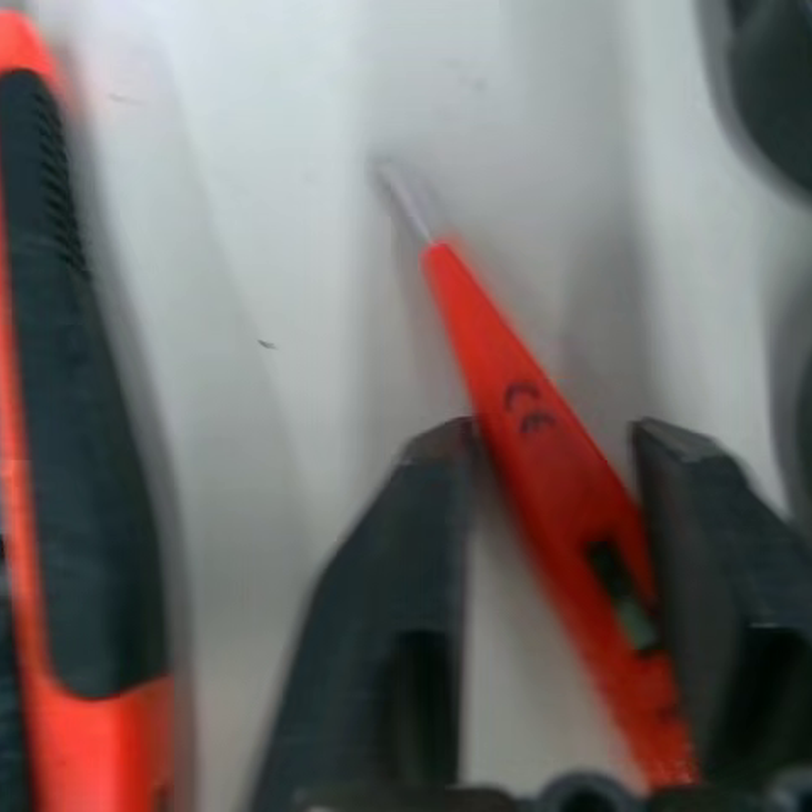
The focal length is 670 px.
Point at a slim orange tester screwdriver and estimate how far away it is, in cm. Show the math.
Location: (550, 510)
Opposite edges: (504, 486), (597, 448)
Span in pixels = sqrt((597 - 504)**2 + (486 - 448)**2) = 100 px
Physical span ~ 1.5 cm
Distance from the camera = focal length * physical span / span in pixels = 670 * 1.5 / 100 = 10.1 cm
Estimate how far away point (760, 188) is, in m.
0.114
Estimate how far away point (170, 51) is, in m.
0.106
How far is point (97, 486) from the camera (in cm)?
8.1
